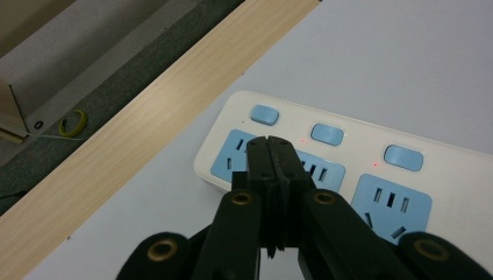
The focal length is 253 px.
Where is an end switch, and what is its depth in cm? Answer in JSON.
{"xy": [264, 114], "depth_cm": 16.8}
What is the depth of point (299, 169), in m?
0.085
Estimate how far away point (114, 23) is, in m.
1.604
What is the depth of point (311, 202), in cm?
7.0
